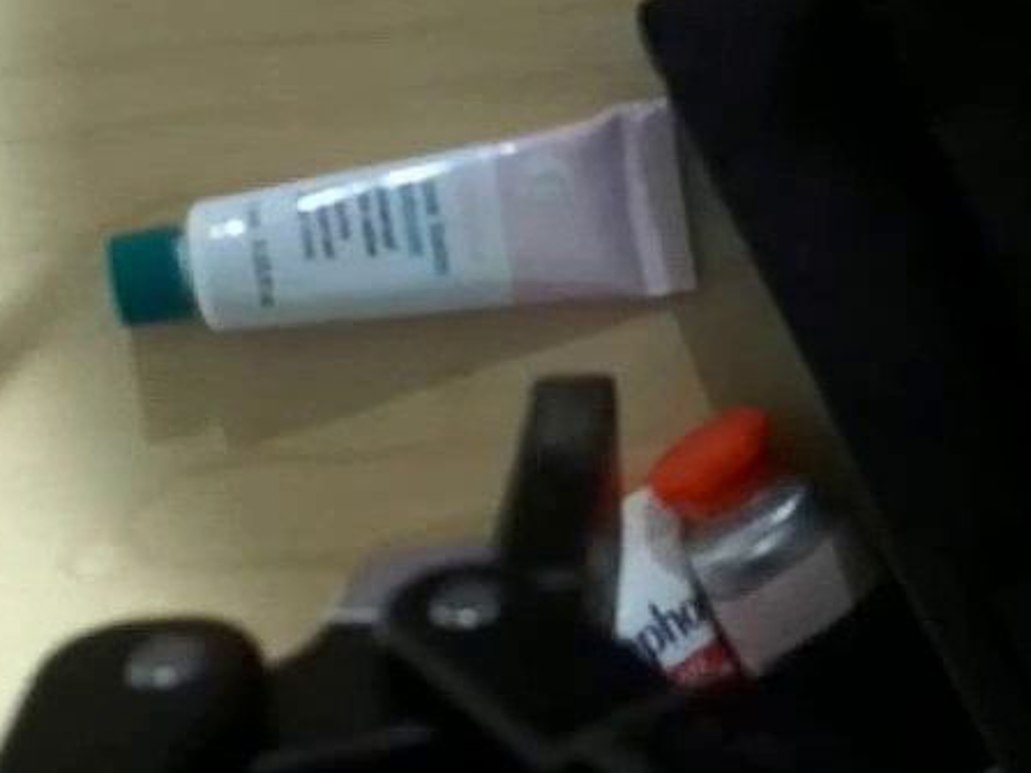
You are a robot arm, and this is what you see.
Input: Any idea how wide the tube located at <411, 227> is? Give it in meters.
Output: 0.019 m
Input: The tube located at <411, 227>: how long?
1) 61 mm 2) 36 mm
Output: 1
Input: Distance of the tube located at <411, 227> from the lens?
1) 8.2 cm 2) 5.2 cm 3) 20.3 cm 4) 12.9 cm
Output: 3
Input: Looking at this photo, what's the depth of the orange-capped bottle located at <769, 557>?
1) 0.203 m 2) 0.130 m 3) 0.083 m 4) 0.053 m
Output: 1
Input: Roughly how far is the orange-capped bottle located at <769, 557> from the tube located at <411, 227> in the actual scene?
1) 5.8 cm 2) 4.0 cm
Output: 1
